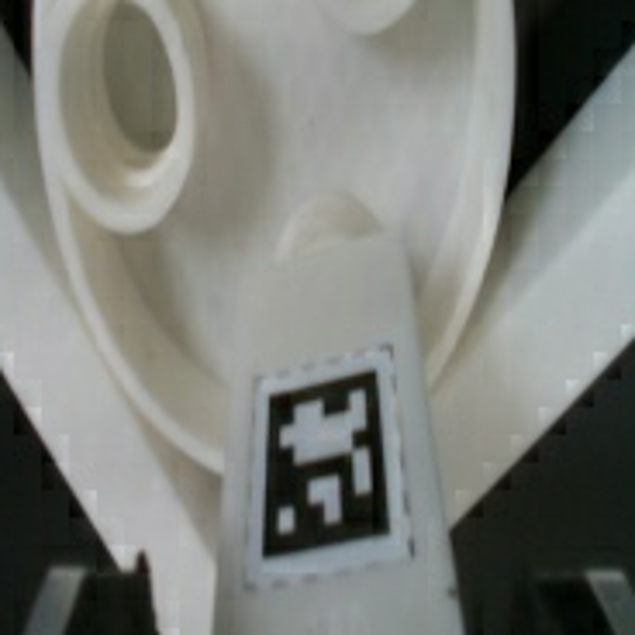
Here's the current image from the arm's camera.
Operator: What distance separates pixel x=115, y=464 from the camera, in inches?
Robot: It's roughly 5.4 inches from the lens.
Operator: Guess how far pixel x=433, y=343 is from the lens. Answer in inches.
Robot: Roughly 5.1 inches from the viewpoint.
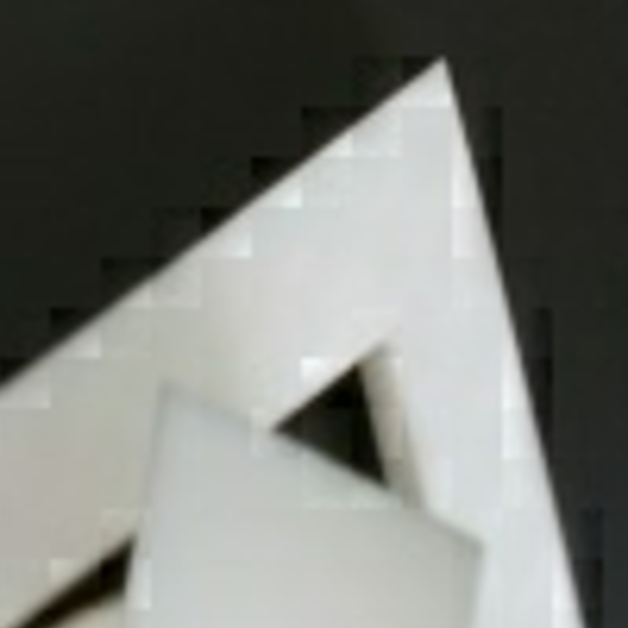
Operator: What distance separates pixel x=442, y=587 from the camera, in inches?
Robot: It's roughly 4.0 inches from the lens.
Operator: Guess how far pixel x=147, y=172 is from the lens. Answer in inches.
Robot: Roughly 7.4 inches from the viewpoint.
